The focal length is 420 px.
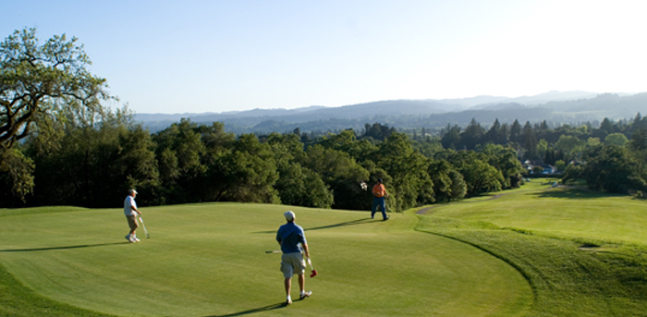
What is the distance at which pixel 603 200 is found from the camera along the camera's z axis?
7262cm

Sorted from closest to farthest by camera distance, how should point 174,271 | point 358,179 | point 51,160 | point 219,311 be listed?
point 219,311, point 174,271, point 51,160, point 358,179

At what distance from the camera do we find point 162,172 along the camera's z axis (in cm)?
5234

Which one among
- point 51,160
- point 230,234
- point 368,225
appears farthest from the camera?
point 51,160

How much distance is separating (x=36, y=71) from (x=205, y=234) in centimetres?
1705

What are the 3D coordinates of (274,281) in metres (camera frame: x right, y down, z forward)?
(-1.37, 3.41, 11.56)

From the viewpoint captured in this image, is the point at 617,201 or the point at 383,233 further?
the point at 617,201

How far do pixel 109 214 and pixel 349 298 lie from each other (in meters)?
19.4

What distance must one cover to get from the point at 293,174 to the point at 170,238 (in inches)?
1670

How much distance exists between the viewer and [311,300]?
10.2 metres

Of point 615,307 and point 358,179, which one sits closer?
point 615,307

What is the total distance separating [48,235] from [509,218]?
51021mm

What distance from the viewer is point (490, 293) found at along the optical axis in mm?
10656

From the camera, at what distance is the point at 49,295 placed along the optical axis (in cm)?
1007

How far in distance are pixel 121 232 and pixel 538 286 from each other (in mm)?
17035

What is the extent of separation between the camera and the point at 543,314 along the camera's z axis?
9250 mm

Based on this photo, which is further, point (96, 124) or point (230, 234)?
point (96, 124)

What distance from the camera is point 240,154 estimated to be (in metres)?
51.6

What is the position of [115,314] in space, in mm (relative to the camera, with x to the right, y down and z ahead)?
(-4371, 3291, 8781)

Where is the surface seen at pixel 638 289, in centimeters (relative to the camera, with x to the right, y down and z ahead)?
(753, 314, 998)

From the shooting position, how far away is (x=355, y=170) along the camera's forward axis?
61.6 m

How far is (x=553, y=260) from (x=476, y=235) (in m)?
4.31

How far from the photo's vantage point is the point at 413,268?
41.3 feet
